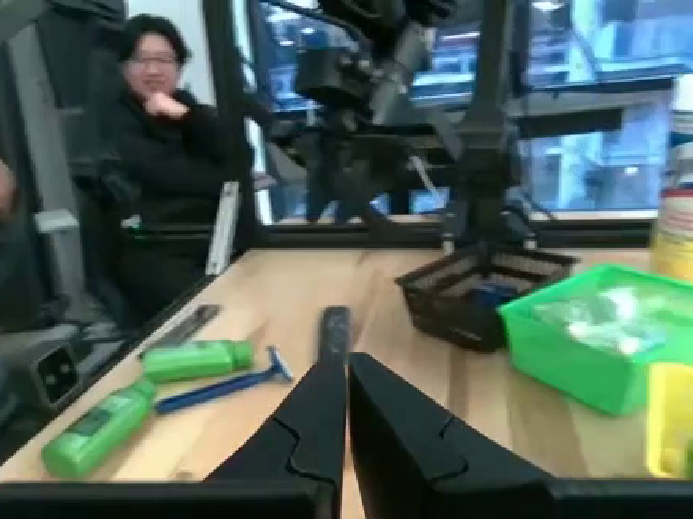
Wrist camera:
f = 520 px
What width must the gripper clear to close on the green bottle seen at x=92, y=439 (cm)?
Approx. 3.3 centimeters
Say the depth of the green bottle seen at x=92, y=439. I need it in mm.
Approx. 359 millimeters
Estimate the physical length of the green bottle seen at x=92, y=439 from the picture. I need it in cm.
Approx. 9.6 centimeters
